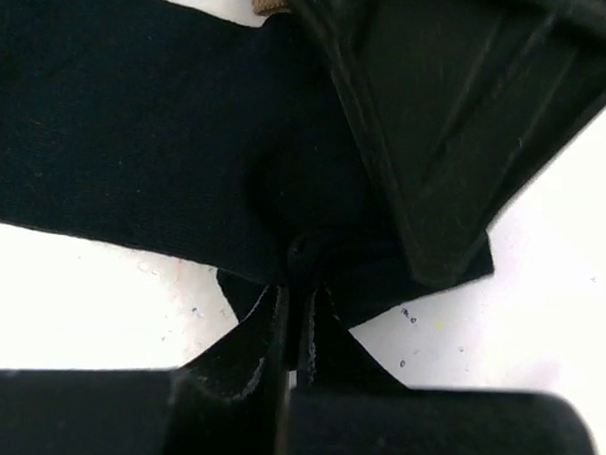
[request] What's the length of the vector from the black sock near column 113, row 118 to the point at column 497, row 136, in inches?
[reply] 4.6in.
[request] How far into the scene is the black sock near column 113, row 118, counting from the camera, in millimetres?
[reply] 158mm.
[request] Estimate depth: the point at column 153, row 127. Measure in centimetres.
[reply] 15.9cm.
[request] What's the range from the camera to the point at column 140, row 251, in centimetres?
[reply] 15.7cm.
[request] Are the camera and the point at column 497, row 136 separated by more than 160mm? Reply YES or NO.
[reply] NO.
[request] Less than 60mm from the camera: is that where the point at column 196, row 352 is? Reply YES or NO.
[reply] NO.
